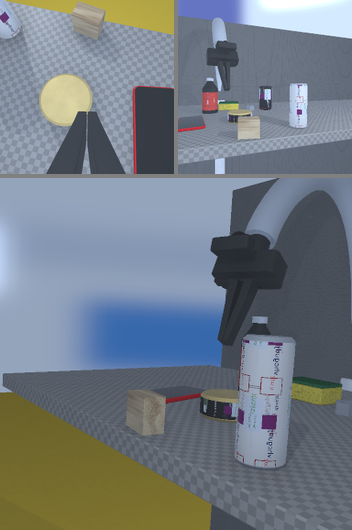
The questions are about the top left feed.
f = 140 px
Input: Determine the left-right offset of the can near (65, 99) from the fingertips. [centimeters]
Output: It comes to 3.5 centimeters to the left.
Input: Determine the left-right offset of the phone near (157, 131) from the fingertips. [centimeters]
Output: It comes to 11.4 centimeters to the right.
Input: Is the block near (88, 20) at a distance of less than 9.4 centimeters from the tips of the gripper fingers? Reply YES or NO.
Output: NO
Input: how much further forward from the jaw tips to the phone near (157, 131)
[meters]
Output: Something like 0.085 meters.
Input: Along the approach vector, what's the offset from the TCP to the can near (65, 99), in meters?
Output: Still 0.083 meters.
